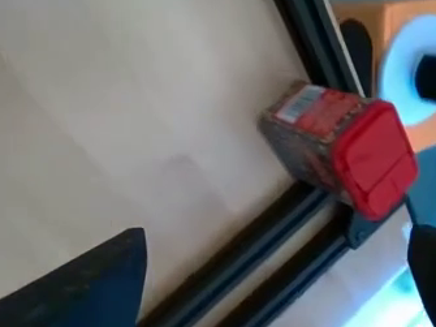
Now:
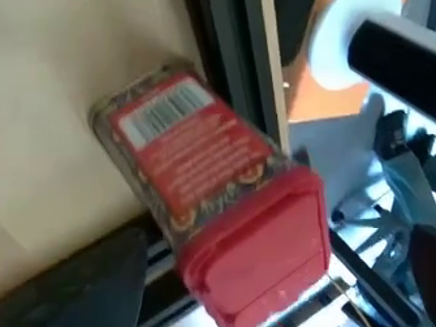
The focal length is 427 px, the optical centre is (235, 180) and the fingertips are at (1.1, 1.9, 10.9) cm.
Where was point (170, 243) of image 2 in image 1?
[323, 153]
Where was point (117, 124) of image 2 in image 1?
[276, 116]
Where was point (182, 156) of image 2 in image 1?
[317, 115]
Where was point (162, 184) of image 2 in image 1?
[311, 128]
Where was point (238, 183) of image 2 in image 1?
[350, 114]
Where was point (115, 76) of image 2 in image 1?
[267, 96]
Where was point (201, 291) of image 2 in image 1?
[344, 171]
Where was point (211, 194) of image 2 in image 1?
[338, 122]
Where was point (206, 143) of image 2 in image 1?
[327, 106]
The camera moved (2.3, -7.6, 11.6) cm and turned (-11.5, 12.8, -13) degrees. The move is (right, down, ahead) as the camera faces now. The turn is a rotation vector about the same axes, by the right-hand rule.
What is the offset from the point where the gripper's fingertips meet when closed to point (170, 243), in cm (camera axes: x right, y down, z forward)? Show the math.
Match in image 1: (323, 153)
Lens distortion: small
With the camera's turn undone = (323, 153) rotated by (11.5, -12.8, 13) degrees = (242, 77)
Shift in y = 77 − 243 = -166 px
Pixels from centre = 77 − 180 = -103 px
Depth = (focal length × move down − pixels from centre × move ahead) / shift = (427 × (-7.6) − (-103) × 11.6) / (-166) = (-3245.2 − (-1194.8)) / (-166) = -2050.4 / (-166) = 12.4 cm
Right of the camera = (x − centre x) × depth / focal length = (170 − 235) × 12.4 / 427 = -1.9 cm
Down from the camera = (y − centre y) × depth / focal length = (243 − 180) × 12.4 / 427 = 1.8 cm
Offset = (right, down, depth) − fingertips = (-1.9, 1.8, 12.4) − (1.1, 1.9, 10.9) = (-3.0, -0.1, 1.5) cm
Is that point where the fingertips would close? maybe
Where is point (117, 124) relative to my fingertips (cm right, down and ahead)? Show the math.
Match in image 1: (276, 116)
Lens distortion: small
With the camera's turn undone = (276, 116) rotated by (11.5, -12.8, 13) degrees = (205, 25)
Shift in y = 25 − 124 = -99 px
Pixels from centre = 25 − 180 = -155 px
Depth = (focal length × move down − pixels from centre × move ahead) / shift = (427 × (-7.6) − (-155) × 11.6) / (-99) = (-3245.2 − (-1798)) / (-99) = -1447.2 / (-99) = 14.6 cm
Right of the camera = (x − centre x) × depth / focal length = (117 − 235) × 14.6 / 427 = -4.0 cm
Down from the camera = (y − centre y) × depth / focal length = (124 − 180) × 14.6 / 427 = -1.9 cm
Offset = (right, down, depth) − fingertips = (-4.0, -1.9, 14.6) − (1.1, 1.9, 10.9) = (-5.1, -3.8, 3.7) cm
Is that point where the fingertips would close? no
